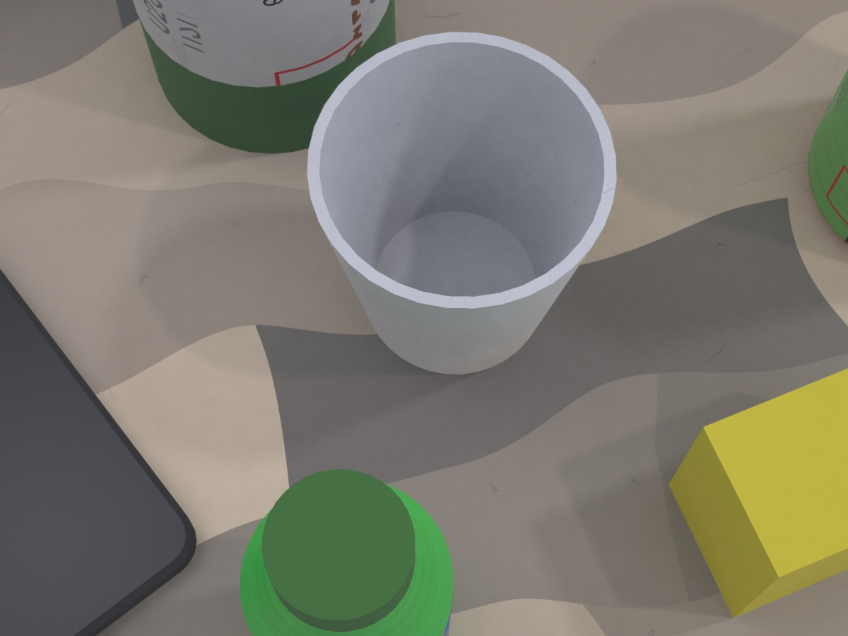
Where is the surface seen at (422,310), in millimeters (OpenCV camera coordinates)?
(0, -2, 358)

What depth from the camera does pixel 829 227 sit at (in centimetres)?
44.7

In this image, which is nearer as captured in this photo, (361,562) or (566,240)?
(361,562)

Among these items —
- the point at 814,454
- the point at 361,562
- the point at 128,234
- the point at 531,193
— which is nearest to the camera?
the point at 361,562

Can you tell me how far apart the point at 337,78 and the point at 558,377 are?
10.7 cm

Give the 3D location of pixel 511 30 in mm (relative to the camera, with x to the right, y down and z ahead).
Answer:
(28, -91, 471)

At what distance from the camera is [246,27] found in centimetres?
38.9

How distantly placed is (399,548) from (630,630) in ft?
0.438

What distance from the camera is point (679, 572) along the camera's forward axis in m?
0.408

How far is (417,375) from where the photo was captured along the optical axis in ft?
1.408

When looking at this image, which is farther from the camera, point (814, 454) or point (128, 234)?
point (128, 234)

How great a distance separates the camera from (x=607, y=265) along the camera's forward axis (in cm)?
44.2

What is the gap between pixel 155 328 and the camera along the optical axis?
43.4 cm

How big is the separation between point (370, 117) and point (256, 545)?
0.408ft

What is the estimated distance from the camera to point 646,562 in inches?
16.12

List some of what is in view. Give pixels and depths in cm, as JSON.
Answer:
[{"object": "cup", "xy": [460, 192], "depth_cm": 43.5}]

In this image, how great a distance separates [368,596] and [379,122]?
0.491ft

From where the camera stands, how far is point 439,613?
1.044ft
